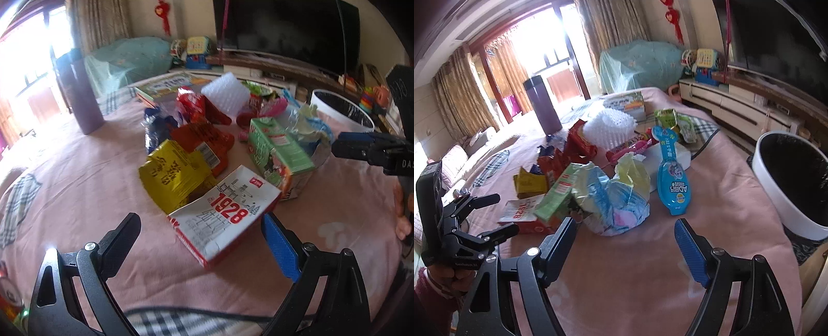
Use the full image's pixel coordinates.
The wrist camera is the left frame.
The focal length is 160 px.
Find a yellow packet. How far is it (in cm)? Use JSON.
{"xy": [173, 173], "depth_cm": 12.6}
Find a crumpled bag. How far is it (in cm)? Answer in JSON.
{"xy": [308, 124], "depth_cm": 13.8}
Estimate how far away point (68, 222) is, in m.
0.138
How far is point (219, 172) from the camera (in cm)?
17.6
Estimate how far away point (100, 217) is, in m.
0.145
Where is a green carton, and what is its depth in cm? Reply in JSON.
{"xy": [279, 152], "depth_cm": 12.8}
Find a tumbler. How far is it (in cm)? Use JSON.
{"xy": [83, 93], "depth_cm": 23.3}
